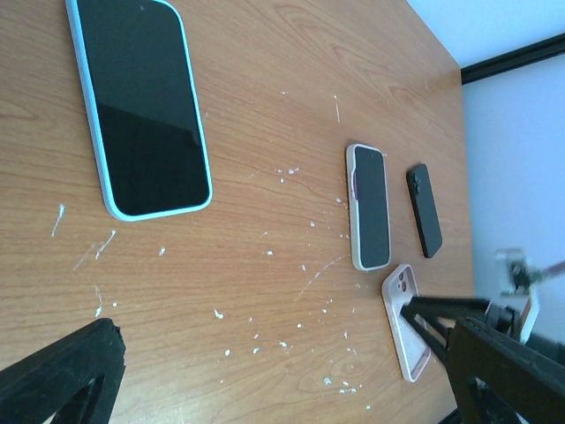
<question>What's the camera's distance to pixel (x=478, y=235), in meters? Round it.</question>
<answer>0.76m</answer>
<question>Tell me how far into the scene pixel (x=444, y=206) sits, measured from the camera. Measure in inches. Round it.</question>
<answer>25in</answer>
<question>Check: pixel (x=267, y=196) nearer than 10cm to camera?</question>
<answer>No</answer>
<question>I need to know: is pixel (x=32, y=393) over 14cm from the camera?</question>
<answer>No</answer>
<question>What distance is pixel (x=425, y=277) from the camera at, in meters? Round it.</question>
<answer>0.55m</answer>
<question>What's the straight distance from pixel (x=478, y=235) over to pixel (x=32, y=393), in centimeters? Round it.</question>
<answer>85cm</answer>
